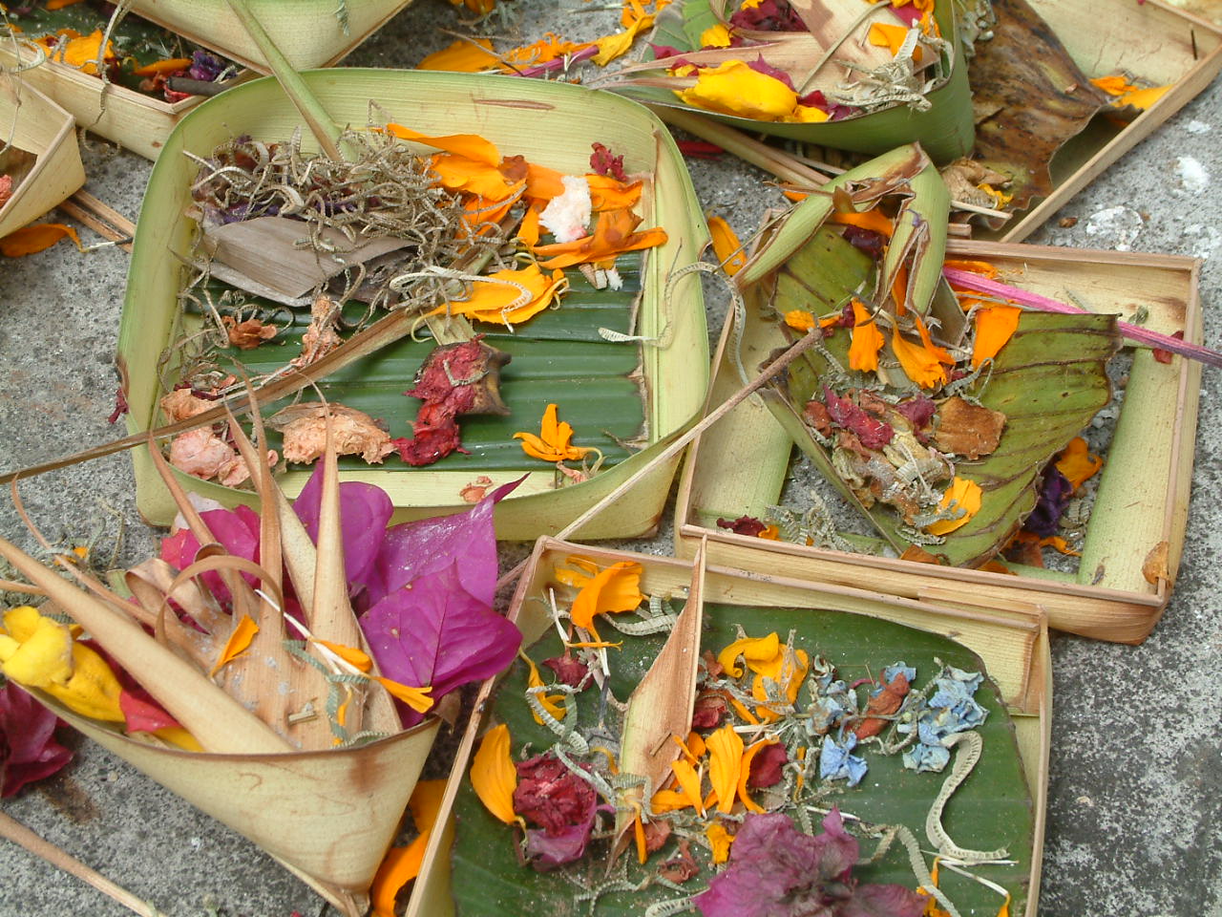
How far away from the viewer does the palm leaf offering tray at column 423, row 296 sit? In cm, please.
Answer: 42.5 centimeters
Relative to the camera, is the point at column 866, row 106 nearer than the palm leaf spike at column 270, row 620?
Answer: no
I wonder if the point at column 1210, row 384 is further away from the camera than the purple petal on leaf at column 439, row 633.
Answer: yes
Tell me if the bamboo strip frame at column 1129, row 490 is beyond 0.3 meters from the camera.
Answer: yes
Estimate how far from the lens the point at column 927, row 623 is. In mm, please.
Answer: 375 millimeters
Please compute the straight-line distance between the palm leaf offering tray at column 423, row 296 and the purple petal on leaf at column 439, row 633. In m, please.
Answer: 0.110 meters
